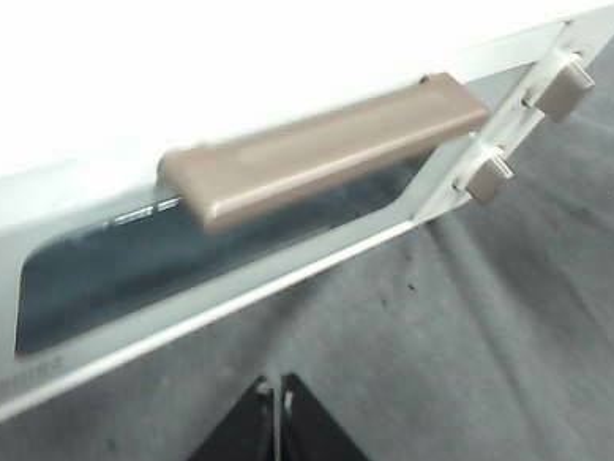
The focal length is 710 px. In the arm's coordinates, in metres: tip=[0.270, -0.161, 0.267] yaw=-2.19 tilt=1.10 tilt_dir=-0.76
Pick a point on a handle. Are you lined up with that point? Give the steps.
Handle: pixel (324, 150)
Where the gripper would land if lowered vertically: below the image
Error right in the image ~ 0.029 m
Error up in the image ~ 0.111 m
Image right, in the arm's axes = (cos(yaw), sin(yaw)) = (cos(-2.19), sin(-2.19)) = (-0.580, -0.814)
Image up, in the arm's axes = (-sin(yaw), cos(yaw)) = (0.814, -0.580)
Move = error right * image right + error up * image up = 0.029 * (-0.580, -0.814) + 0.111 * (0.814, -0.580) = (0.074, -0.088) m
Target = tip + move = (0.270, -0.161) + (0.074, -0.088) = (0.344, -0.249) m
Distance to move = sqrt(0.074**2 + (-0.088)**2) = 0.115 m
Lined up (within 0.02 m)? 0.115 >= 0.02, so no
